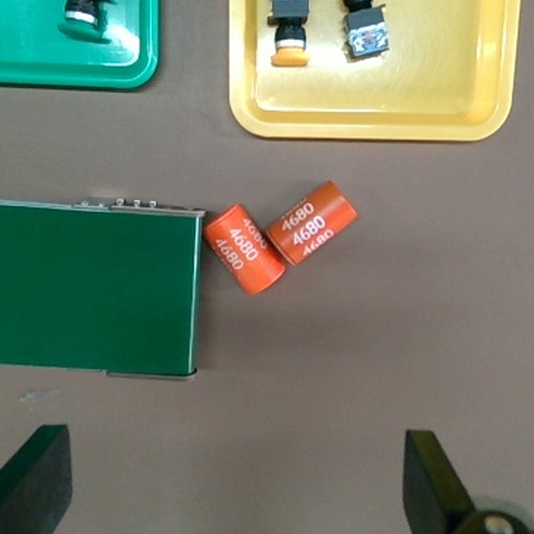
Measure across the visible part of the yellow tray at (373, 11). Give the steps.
Physical size ≈ 26.5 cm
Edge pixels: (230, 11), (518, 11)
Size in pixels = 518 − 230 = 288 px
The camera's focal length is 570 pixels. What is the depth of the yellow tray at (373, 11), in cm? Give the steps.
Depth = focal length × physical size / size in pixels = 570 × 26.5 / 288 = 52.4 cm
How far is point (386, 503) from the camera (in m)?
0.643
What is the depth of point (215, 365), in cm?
60.5
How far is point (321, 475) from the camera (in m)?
0.633
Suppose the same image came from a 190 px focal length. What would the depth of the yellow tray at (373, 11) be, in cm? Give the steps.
Depth = focal length × physical size / size in pixels = 190 × 26.5 / 288 = 17.5 cm
